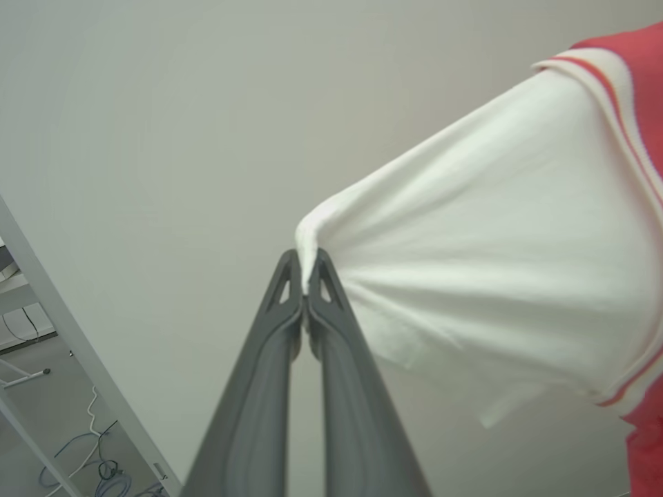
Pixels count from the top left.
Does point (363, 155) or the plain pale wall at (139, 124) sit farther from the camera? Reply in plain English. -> Point (363, 155) is more distant.
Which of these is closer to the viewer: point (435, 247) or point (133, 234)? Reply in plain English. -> Point (435, 247) is closest.
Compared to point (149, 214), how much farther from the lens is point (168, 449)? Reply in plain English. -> Roughly 10.7 cm farther from the camera.
